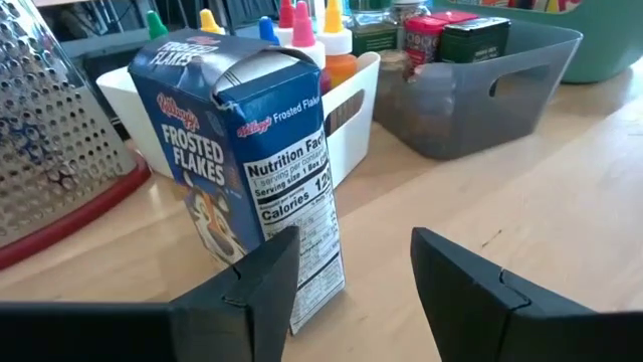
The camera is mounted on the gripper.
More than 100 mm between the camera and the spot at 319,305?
Yes
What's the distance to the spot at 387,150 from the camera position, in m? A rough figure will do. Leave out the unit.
0.29
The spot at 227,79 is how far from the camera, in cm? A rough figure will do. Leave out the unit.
9
